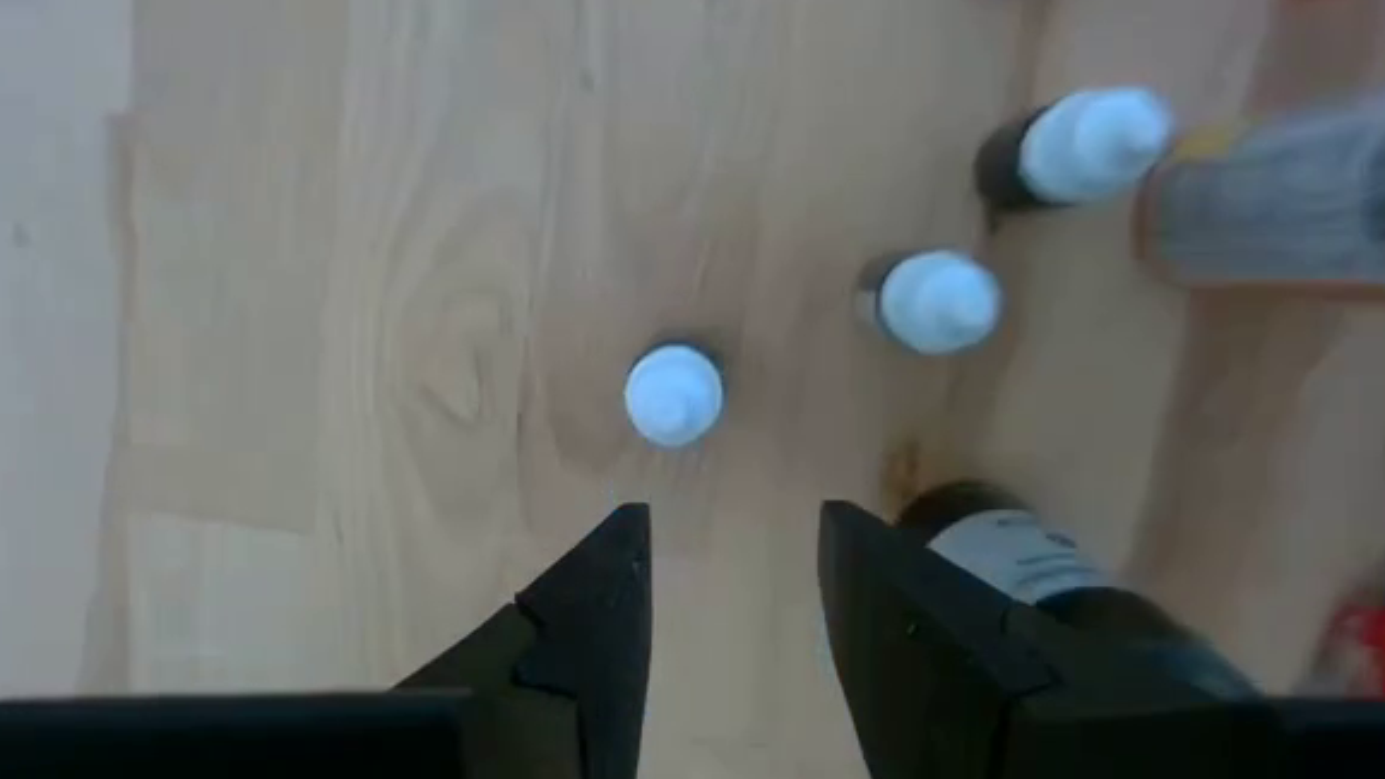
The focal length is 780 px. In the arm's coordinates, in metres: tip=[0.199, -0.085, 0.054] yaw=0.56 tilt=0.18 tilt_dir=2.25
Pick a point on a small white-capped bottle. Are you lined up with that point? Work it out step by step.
Small white-capped bottle: pixel (1066, 157)
Going straight down, the gripper lands at: (710, 426)
Offset right in the picture ≈ 0.056 m
Offset up in the picture ≈ 0.054 m
Picture right, in the arm's axes = (cos(yaw), sin(yaw)) = (cos(0.56), sin(0.56)) = (0.847, 0.531)
Picture up, in the arm's axes = (-sin(yaw), cos(yaw)) = (-0.531, 0.847)
Move = offset right × picture right + offset up × picture up = 0.056 × (0.847, 0.531) + 0.054 × (-0.531, 0.847) = (0.019, 0.075) m
New position = tip + move = (0.199, -0.085) + (0.019, 0.075) = (0.218, -0.010) m
Distance to move = √(0.019² + 0.075²) = 0.077 m
Lined up (within 0.02 m)? 0.077 ≥ 0.02, so no
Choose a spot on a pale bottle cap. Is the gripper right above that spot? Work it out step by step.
Pale bottle cap: pixel (676, 395)
Going straight down, the gripper lands at: (710, 426)
Offset right in the picture ≈ -0.007 m
Offset up in the picture ≈ 0.013 m
Picture right, in the arm's axes = (cos(yaw), sin(yaw)) = (cos(0.56), sin(0.56)) = (0.847, 0.531)
Picture up, in the arm's axes = (-sin(yaw), cos(yaw)) = (-0.531, 0.847)
Move = offset right × picture right + offset up × picture up = -0.007 × (0.847, 0.531) + 0.013 × (-0.531, 0.847) = (-0.013, 0.007) m
New position = tip + move = (0.199, -0.085) + (-0.013, 0.007) = (0.186, -0.078) m
Distance to move = √((-0.013)² + 0.007²) = 0.015 m
Lined up (within 0.02 m)? 0.015 < 0.02, so yes
